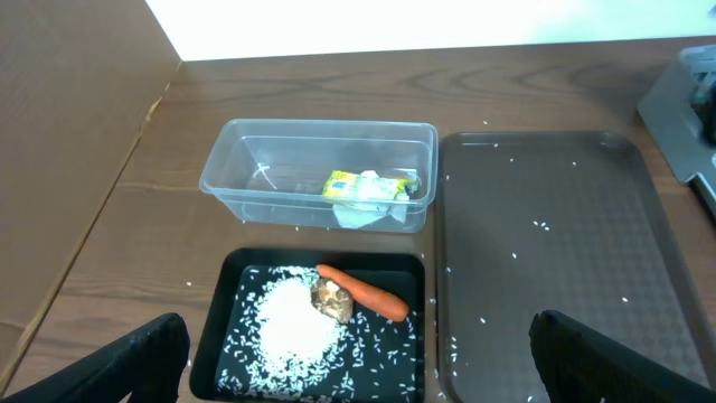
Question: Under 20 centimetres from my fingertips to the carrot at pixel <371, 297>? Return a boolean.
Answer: false

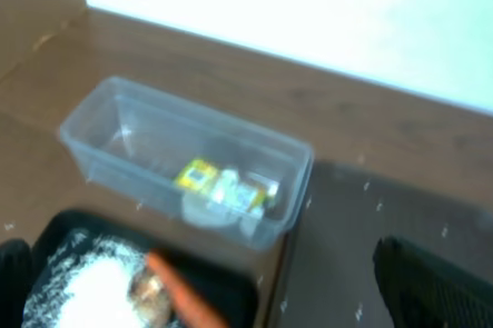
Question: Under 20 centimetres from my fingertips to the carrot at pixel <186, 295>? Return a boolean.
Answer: false

